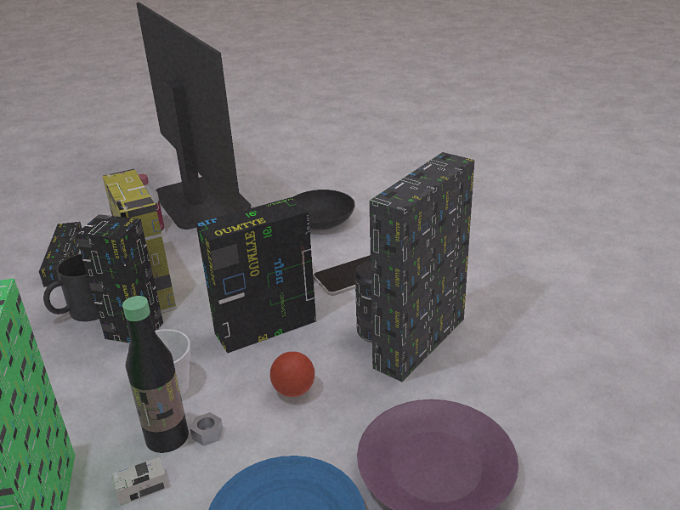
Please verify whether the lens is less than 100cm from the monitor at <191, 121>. nope
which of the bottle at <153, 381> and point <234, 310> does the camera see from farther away point <234, 310>
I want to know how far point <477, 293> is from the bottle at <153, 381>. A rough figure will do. 61cm
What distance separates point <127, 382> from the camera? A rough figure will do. 108cm
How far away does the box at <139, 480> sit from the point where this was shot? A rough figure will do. 88cm
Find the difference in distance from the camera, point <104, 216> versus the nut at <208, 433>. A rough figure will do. 15cm
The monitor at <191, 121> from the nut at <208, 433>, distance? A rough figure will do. 74cm
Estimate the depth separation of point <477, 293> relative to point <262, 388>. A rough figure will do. 19cm
